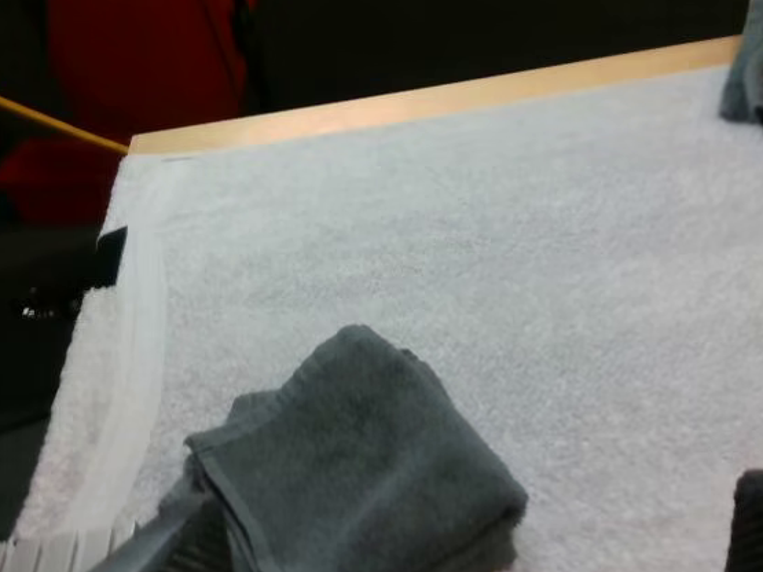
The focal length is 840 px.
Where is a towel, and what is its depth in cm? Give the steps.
Pixel: (365, 495)
Opposite edges: (254, 560), (465, 421)
Size in the image = √((465 - 254)² + (560 - 421)²) = 253 px
Physical size ≈ 12.3 cm
Depth = focal length × physical size / size in the image = 840 × 12.3 / 253 = 40.8 cm
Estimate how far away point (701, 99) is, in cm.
71.9
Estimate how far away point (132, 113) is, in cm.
118.1
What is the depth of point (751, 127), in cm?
67.8
